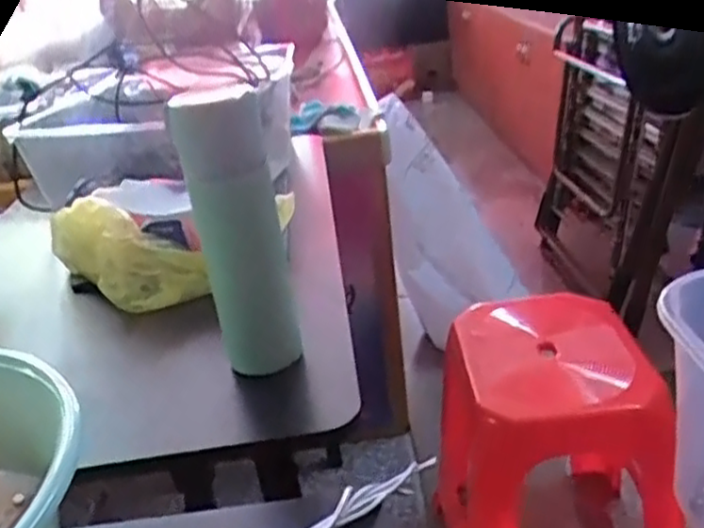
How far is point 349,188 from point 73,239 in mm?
671

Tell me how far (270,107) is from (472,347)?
497mm

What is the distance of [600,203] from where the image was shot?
6.023ft

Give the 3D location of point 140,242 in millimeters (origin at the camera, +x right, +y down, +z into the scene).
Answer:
(-223, -22, 751)

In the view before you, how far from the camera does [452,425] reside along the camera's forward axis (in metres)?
1.301

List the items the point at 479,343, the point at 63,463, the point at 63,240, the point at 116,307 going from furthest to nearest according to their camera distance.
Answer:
the point at 479,343, the point at 63,240, the point at 116,307, the point at 63,463

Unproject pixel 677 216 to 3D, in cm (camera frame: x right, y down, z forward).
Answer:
(87.9, -12.9, 191.7)

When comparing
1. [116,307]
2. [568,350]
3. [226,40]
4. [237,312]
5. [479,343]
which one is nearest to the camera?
[237,312]

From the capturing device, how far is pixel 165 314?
780 mm

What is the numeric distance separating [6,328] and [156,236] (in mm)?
197

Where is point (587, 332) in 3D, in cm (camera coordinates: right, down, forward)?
(35.5, 10.3, 106.8)

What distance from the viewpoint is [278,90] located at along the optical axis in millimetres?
1048

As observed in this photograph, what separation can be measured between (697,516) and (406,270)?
4.095 feet

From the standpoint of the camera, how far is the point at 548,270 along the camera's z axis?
2483mm

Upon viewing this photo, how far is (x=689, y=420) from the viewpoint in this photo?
69.5 centimetres

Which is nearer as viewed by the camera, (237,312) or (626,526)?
(237,312)

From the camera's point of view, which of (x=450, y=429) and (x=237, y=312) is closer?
(x=237, y=312)

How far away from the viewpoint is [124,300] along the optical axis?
757mm

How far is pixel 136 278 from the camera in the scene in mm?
763

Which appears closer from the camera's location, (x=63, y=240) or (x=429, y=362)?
(x=63, y=240)

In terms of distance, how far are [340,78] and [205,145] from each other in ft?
6.539

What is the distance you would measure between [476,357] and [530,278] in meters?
1.502

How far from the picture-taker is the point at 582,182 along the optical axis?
2.381 metres
